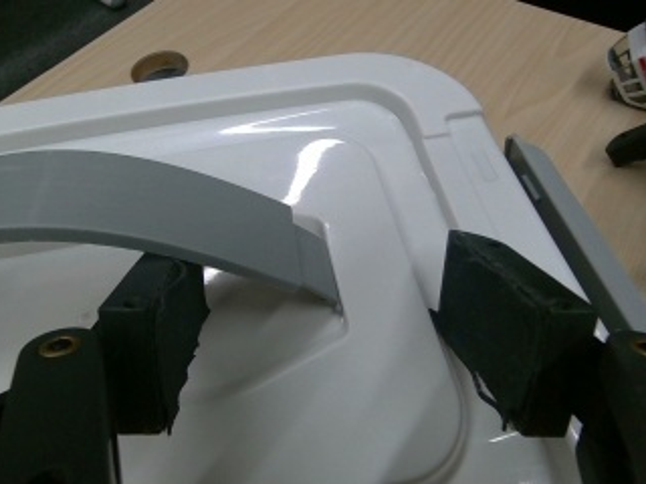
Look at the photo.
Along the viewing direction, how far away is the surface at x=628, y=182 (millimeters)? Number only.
296
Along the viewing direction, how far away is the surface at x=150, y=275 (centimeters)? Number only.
7.6
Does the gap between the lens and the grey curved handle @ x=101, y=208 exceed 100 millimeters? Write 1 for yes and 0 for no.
0
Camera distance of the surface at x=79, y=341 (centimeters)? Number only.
6.3
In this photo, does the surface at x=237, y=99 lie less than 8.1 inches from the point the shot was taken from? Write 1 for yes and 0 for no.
1
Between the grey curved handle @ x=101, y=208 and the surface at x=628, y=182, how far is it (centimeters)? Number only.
32.4
